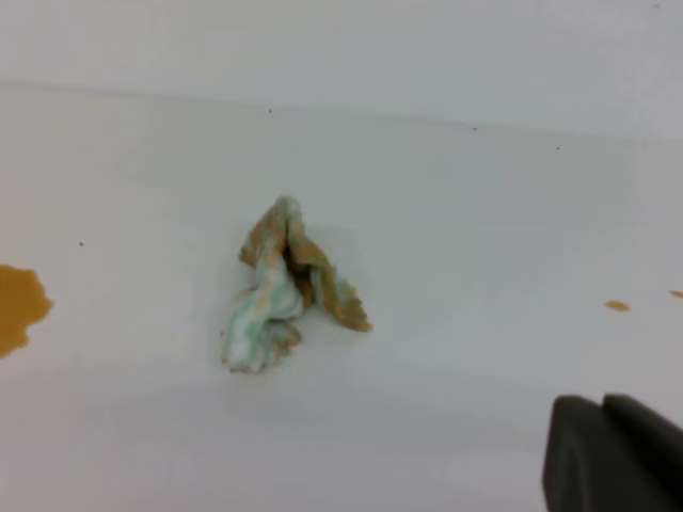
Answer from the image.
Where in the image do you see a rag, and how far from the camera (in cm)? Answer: (282, 287), 34 centimeters
